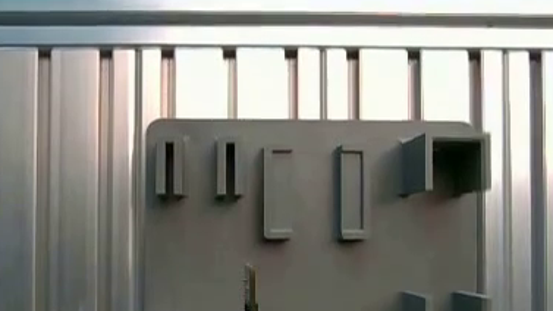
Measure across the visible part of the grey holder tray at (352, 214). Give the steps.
Real size ≈ 20.0 cm
Opposite edges: (145, 299), (486, 299)
Size in the image = 486 − 145 = 341 px
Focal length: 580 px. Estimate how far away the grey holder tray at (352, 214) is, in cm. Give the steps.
Depth = focal length × real size ÷ size in the image = 580 × 20.0 ÷ 341 = 34.0 cm
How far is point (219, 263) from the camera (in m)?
0.363
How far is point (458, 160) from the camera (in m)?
0.355
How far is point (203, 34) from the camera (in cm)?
37.2
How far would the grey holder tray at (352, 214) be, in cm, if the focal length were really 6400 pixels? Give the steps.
Depth = focal length × real size ÷ size in the image = 6400 × 20.0 ÷ 341 = 375.4 cm
